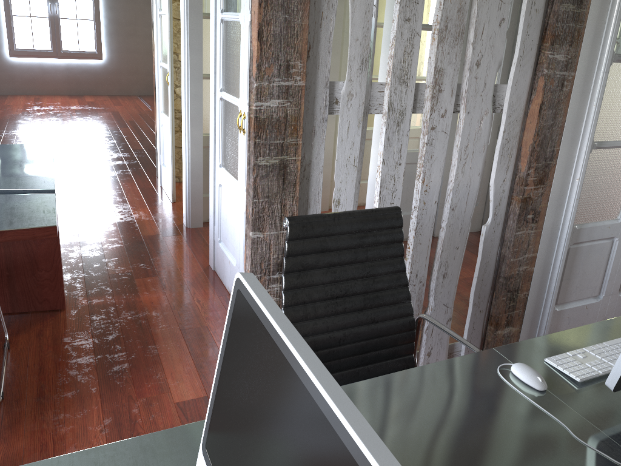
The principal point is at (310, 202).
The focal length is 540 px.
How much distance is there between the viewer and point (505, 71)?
4.16m

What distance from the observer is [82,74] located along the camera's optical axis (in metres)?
10.4

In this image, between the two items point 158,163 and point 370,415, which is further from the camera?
point 158,163

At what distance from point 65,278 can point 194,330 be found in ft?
3.38

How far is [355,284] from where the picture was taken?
1748 millimetres

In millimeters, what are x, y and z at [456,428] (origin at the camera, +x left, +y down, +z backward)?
(-332, 512, -1223)

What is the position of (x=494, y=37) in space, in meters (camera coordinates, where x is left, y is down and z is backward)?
(-0.73, -0.66, -2.14)

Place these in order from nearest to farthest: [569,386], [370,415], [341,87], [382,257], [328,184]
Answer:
[370,415], [569,386], [382,257], [341,87], [328,184]

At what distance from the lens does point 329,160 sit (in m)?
4.69

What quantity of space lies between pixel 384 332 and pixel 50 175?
2.28 meters

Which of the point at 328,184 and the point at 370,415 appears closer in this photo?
the point at 370,415

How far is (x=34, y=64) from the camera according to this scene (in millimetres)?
9986

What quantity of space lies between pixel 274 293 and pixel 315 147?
0.57 m

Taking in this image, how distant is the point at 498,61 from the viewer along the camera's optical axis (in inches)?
86.0

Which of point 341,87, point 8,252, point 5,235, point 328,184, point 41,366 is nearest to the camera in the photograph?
point 341,87

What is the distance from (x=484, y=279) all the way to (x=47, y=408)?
201 centimetres

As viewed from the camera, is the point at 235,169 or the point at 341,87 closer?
the point at 341,87

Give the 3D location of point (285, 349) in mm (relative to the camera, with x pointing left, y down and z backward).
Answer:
(30, 179, -656)

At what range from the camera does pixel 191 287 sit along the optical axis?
3311mm

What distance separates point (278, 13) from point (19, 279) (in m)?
2.11

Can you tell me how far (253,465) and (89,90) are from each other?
10983 mm

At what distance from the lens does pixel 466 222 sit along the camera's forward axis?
2.39 metres

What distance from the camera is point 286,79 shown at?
1.78 metres
